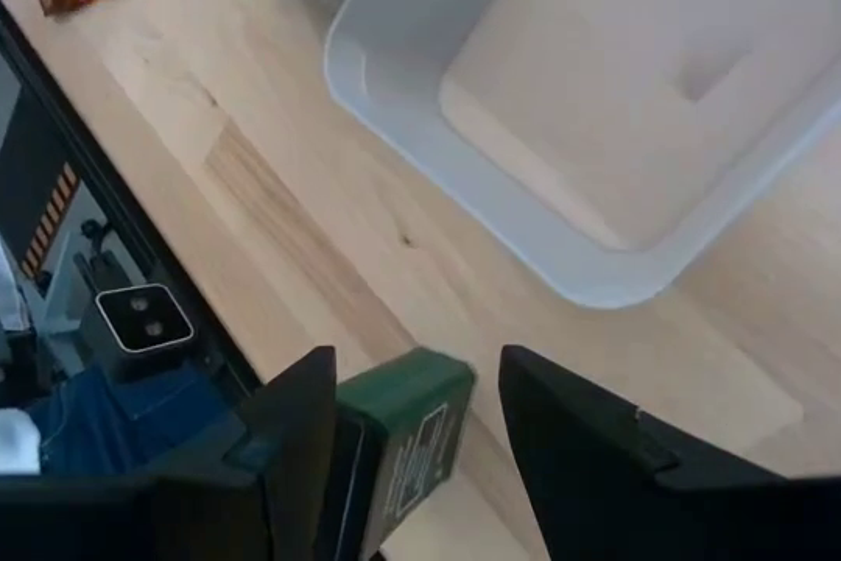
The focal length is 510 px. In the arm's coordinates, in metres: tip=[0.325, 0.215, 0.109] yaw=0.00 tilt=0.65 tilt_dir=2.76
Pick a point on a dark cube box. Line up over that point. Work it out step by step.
Dark cube box: at (404, 437)
Going straight down, the gripper lands at: (564, 299)
Gap right in the image ≈ -0.032 m
Gap up in the image ≈ -0.040 m
Image right, in the arm's axes = (cos(yaw), sin(yaw)) = (cos(0.00), sin(0.00)) = (1.000, 0.000)
Image up, in the arm's axes = (-sin(yaw), cos(yaw)) = (0.000, 1.000)
Move = gap right * image right + gap up * image up = -0.032 * (1.000, 0.000) + (-0.040) * (0.000, 1.000) = (-0.032, -0.040) m
Target = tip + move = (0.325, 0.215) + (-0.032, -0.040) = (0.293, 0.175) m
Distance to move = sqrt((-0.032)^2 + (-0.040)^2) = 0.051 m
Lined up before moving (within 0.02 m)? 0.051 >= 0.02, so no
